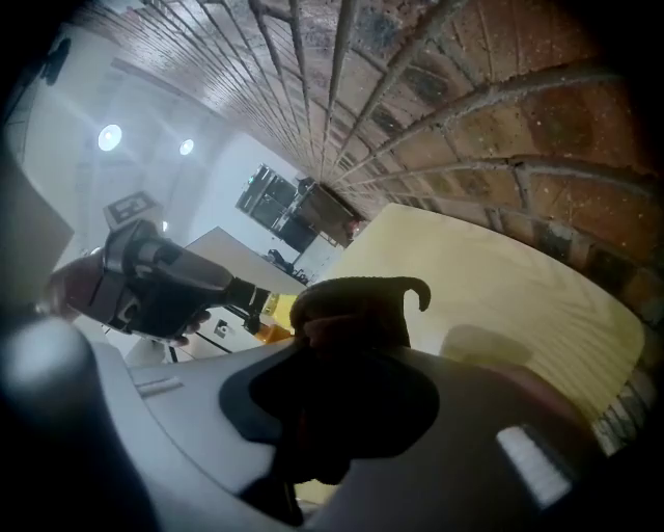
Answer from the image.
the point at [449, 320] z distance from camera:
0.155 meters
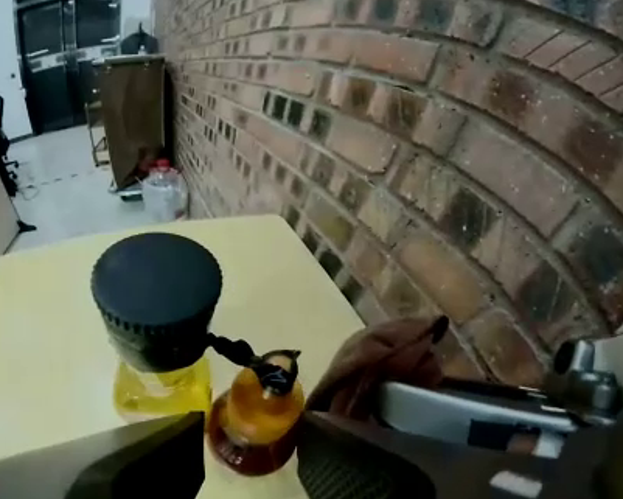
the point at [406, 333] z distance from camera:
0.130 meters
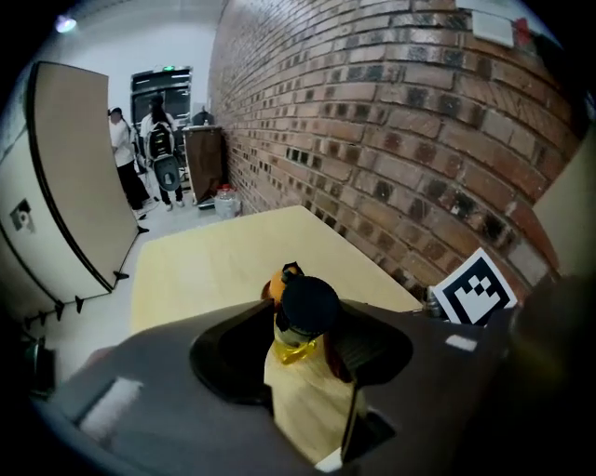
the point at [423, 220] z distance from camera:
0.261 meters
